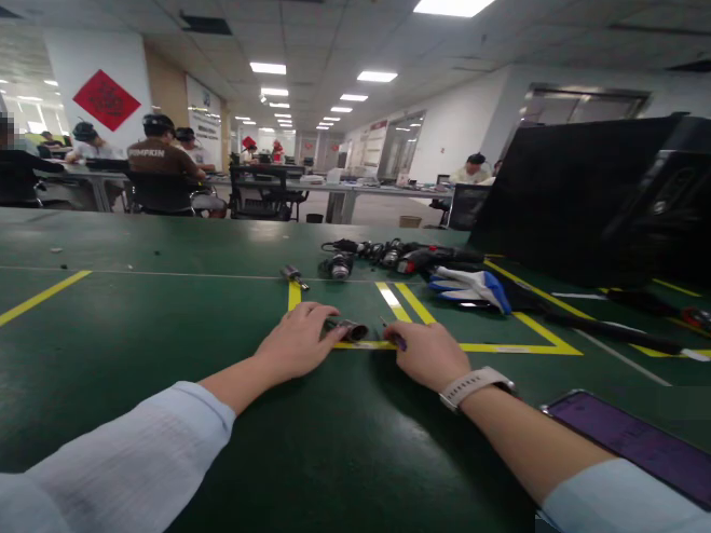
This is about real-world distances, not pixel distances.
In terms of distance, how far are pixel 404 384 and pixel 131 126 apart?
22.664ft

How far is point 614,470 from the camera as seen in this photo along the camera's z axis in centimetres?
23.0

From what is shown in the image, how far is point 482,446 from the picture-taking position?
0.287m

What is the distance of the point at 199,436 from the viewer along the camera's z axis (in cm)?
21.3

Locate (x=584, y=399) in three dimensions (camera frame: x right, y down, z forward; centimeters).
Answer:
(23.8, 18.9, 38.5)

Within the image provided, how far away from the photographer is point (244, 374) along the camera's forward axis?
0.282 meters

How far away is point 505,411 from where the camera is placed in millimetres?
291

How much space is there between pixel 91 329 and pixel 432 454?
1.337 metres

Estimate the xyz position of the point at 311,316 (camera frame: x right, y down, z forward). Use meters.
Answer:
(-0.051, 0.076, 0.375)

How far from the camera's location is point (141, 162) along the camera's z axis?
2336 millimetres

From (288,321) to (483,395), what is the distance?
0.697 ft

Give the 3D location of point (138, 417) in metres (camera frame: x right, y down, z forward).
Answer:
(-0.151, 0.140, 0.200)

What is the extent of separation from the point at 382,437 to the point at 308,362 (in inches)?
4.28

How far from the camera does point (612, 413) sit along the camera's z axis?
0.365 meters

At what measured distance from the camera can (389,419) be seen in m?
0.303

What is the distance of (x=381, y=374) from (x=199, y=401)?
20.4 cm

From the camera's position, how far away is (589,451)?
0.261 metres

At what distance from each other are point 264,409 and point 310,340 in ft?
0.324
